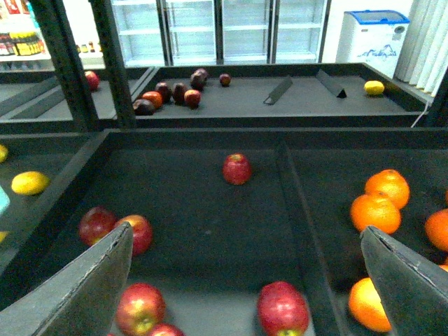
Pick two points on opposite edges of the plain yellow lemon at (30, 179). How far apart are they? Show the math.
Physical span ~ 6.9 cm
Endpoints: (30, 171), (30, 195)
Span in pixels = 195 - 171 = 24 px
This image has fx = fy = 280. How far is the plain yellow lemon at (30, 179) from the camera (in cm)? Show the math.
Depth = focal length * physical span / span in pixels = 280 * 6.9 / 24 = 80.5 cm
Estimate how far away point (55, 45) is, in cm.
81.3
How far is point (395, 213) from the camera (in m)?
0.575
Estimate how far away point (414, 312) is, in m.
0.076
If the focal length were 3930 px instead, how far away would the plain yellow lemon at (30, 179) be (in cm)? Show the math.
Depth = focal length * physical span / span in pixels = 3930 * 6.9 / 24 = 1129.9 cm
